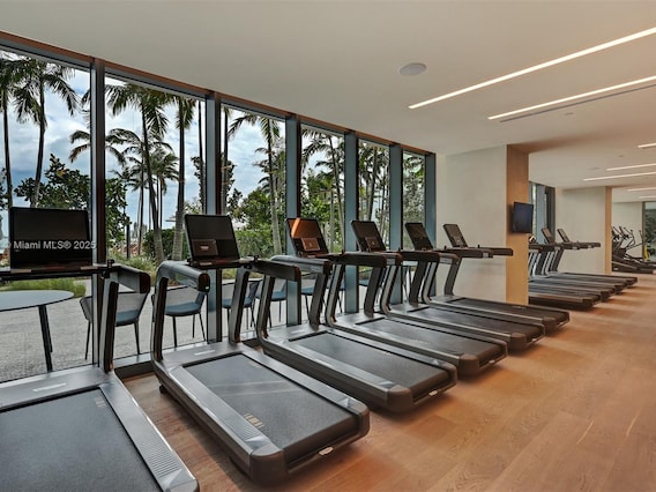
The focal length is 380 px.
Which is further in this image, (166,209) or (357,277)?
(357,277)

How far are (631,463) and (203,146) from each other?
4610 mm

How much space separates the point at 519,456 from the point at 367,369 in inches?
49.8

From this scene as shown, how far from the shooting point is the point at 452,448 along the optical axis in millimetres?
2448

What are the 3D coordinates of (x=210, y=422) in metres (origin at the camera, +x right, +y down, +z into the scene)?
(-0.74, 1.10, 2.34)

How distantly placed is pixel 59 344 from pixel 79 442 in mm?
1920

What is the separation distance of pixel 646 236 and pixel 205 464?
20.7m

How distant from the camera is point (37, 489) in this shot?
1.73m

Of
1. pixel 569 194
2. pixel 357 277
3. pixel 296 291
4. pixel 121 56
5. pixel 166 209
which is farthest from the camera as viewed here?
pixel 569 194

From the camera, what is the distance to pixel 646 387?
135 inches

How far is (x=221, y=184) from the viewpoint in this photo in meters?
4.38

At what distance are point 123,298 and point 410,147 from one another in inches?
219

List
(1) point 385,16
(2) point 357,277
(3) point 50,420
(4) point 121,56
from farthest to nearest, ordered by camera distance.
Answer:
(2) point 357,277
(4) point 121,56
(1) point 385,16
(3) point 50,420

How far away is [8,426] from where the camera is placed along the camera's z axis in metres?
2.23

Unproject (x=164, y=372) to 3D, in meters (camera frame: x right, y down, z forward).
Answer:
(-1.35, 1.04, 3.06)

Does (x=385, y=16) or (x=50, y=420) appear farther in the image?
(x=385, y=16)

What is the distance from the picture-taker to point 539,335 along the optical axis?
15.0ft

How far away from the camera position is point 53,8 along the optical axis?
8.56 ft

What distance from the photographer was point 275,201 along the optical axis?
528cm

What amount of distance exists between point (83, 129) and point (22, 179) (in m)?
0.71

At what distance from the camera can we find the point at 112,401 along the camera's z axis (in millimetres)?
2560

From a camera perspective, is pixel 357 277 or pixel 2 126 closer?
pixel 2 126

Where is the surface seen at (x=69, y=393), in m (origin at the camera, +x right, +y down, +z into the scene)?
(-1.86, 1.06, 2.66)
